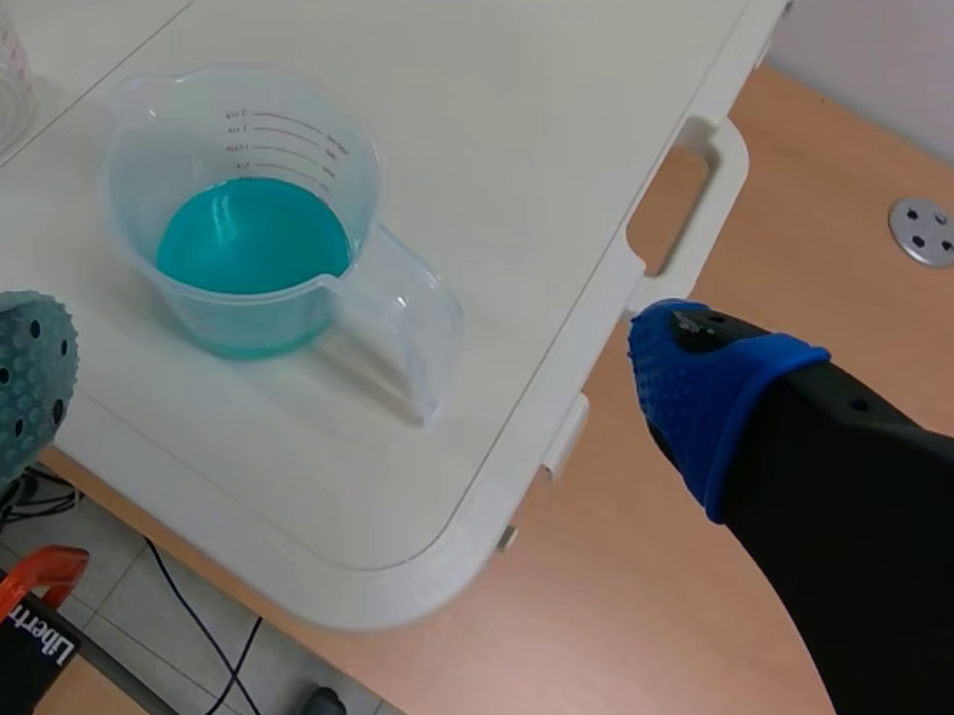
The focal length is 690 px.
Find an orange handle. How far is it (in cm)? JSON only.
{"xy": [54, 567], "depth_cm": 47.3}
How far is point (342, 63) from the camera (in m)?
0.37
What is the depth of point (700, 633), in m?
0.51
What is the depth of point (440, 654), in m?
0.48
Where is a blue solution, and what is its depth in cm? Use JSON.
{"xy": [250, 236], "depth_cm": 29.8}
